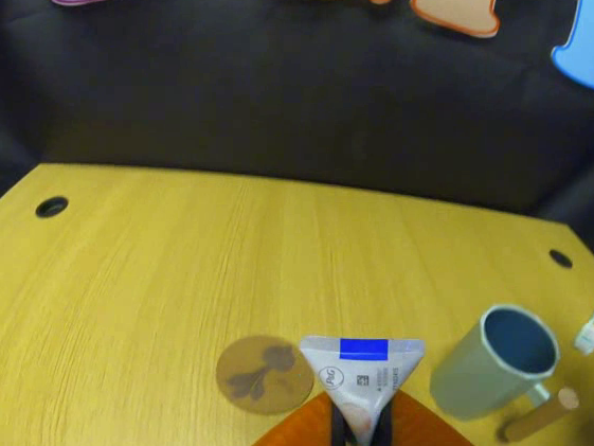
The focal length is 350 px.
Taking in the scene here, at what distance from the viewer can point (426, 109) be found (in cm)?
45.1

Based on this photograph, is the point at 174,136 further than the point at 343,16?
Yes

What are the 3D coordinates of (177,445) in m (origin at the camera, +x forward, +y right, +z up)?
(0.182, -0.097, -0.171)

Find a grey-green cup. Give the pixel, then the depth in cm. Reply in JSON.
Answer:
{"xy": [495, 360], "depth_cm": 17.4}

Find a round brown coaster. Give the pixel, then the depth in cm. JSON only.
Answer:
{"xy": [263, 375], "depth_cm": 24.4}

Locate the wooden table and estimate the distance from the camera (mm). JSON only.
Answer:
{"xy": [114, 289], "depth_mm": 300}

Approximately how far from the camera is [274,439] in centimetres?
8.8

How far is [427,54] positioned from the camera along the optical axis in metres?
0.397

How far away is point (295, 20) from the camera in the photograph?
37.6 centimetres

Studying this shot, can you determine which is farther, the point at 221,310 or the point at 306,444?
the point at 221,310

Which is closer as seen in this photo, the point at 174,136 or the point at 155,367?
the point at 155,367

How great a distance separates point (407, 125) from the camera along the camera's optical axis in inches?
18.52

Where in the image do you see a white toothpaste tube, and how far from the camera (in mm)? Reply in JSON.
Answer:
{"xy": [363, 372], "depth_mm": 109}

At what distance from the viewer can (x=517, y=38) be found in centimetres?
36.0

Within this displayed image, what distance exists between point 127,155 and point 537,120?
0.669m

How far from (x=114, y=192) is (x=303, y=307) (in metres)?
0.338

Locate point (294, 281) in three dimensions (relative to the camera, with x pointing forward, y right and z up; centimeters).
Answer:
(34.2, -0.3, -6.7)

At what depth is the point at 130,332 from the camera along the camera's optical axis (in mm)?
262

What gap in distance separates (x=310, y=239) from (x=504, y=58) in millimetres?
419

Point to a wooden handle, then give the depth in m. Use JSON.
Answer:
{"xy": [539, 416], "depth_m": 0.158}

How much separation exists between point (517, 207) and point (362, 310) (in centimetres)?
45.3

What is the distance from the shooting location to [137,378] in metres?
0.224
